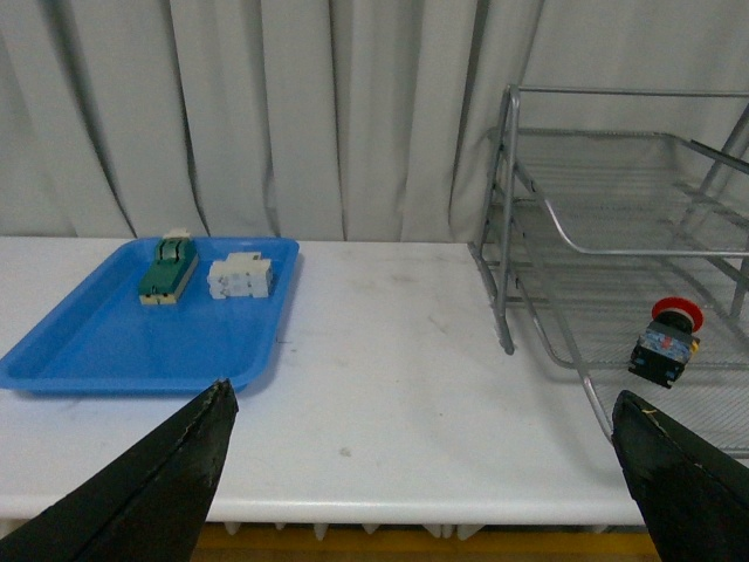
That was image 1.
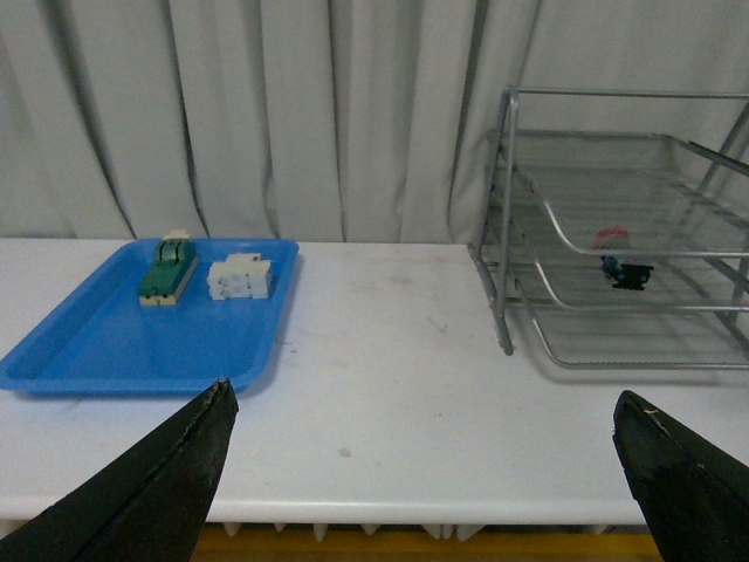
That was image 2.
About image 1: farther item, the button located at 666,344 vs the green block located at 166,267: The green block.
